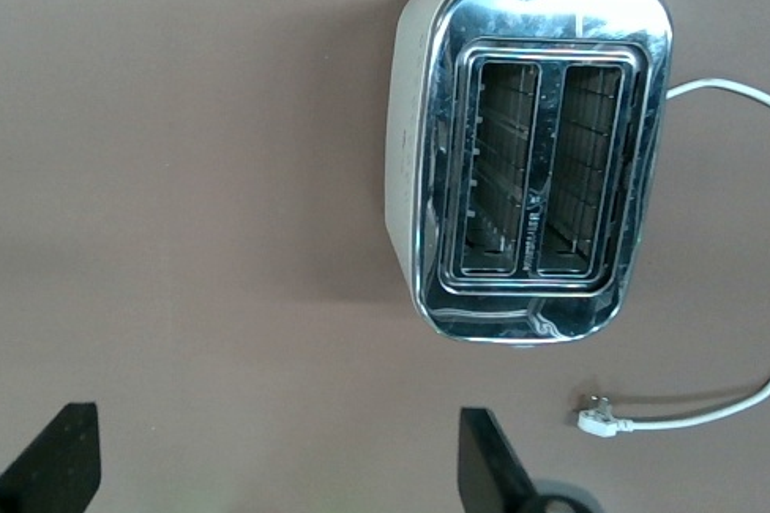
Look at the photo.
1. At what distance from the camera does the toaster @ (535,172) appear?
Options: 11.5 centimetres | 6.3 centimetres | 38.8 centimetres | 21.1 centimetres
38.8 centimetres
2. Aligning with the toaster @ (535,172). Lateral correction? Vertical correction?
Options: 14.7 centimetres left, then 5.0 centimetres down | 14.7 centimetres right, then 5.0 centimetres down | 14.7 centimetres right, then 5.0 centimetres up | 14.7 centimetres left, then 5.0 centimetres up
14.7 centimetres right, then 5.0 centimetres up
